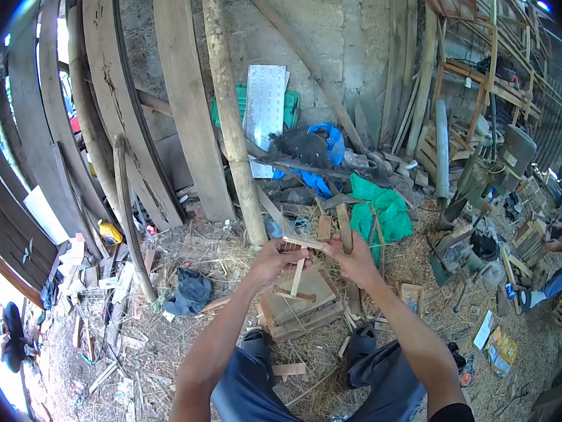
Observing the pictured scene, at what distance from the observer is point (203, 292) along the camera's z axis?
84.7 centimetres

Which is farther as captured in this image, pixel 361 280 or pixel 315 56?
pixel 315 56

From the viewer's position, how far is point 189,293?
0.827 meters

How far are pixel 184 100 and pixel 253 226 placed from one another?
639 mm

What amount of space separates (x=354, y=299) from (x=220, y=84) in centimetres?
79.4

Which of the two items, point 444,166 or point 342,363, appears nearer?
point 342,363

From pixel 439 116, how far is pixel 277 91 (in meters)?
1.070

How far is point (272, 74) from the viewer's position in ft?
3.497

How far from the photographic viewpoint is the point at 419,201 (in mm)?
1060

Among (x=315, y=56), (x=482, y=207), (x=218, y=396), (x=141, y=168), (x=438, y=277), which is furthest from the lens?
(x=315, y=56)

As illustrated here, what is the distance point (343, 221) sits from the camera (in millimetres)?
424

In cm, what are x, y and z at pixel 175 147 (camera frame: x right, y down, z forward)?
(-66.3, -39.9, 120.5)

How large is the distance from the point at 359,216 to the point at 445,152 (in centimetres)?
73.9

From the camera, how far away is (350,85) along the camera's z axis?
122.5cm

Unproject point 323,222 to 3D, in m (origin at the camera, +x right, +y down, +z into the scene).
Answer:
(0.193, 0.053, 0.978)

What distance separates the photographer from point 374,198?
0.953m

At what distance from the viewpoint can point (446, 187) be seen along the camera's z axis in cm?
95.3

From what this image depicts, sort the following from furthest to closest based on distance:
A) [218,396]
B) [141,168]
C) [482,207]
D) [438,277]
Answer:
[141,168] → [438,277] → [482,207] → [218,396]

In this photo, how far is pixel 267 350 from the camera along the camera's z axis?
2.301ft

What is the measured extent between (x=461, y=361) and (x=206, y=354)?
96.1 centimetres

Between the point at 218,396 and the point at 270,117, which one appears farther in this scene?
the point at 270,117

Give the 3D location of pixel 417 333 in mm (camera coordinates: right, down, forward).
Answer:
(217, 194, 252)

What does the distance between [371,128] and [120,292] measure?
1.908 m
